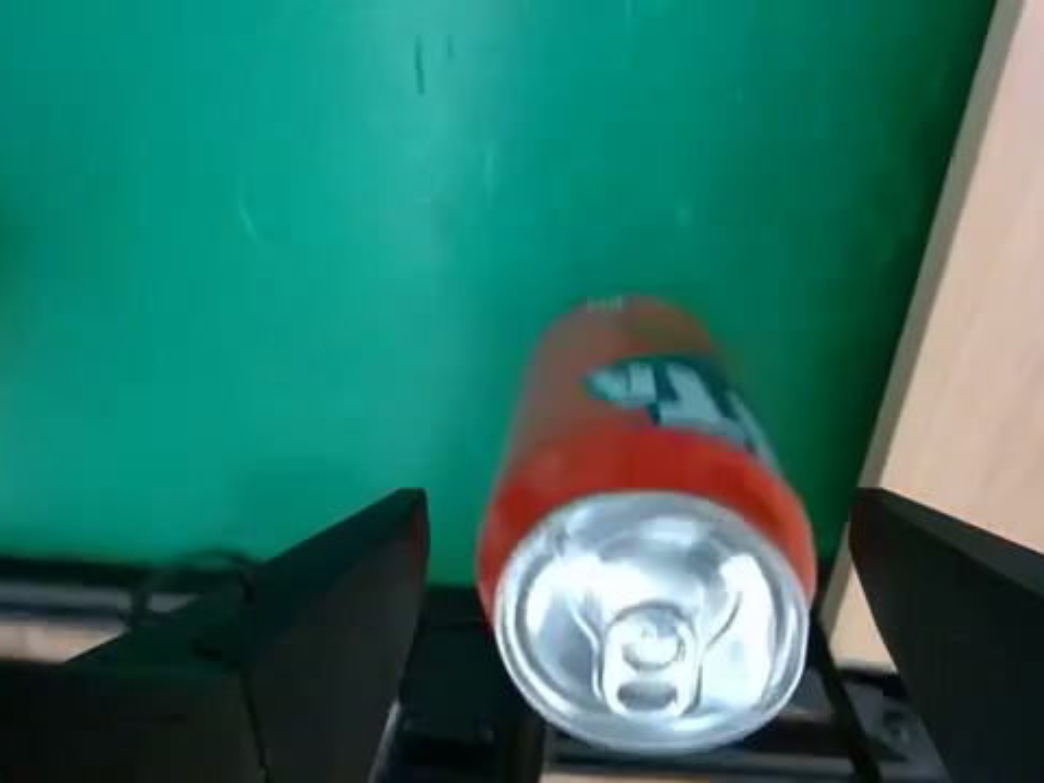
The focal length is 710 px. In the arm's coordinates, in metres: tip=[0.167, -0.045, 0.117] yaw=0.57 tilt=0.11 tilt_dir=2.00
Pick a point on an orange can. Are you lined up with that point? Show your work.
Orange can: at (640, 542)
Spot straight below the gripper: (641, 522)
Error right in the picture ≈ -0.002 m
Error up in the picture ≈ 0.005 m, after correcting for the viewing angle (in raw pixels, the point is below the landing spot)
Picture right, in the arm's axes = (cos(yaw), sin(yaw)) = (cos(0.57), sin(0.57)) = (0.842, 0.540)
Picture up, in the arm's axes = (-sin(yaw), cos(yaw)) = (-0.540, 0.842)
Move = error right × picture right + error up × picture up = -0.002 × (0.842, 0.540) + 0.005 × (-0.540, 0.842) = (-0.004, 0.003) m
Target = tip + move = (0.167, -0.045) + (-0.004, 0.003) = (0.163, -0.042) m
Length of the move = √((-0.004)² + 0.003²) = 0.005 m
Lined up (within 0.02 m)? 0.005 < 0.02, so yes
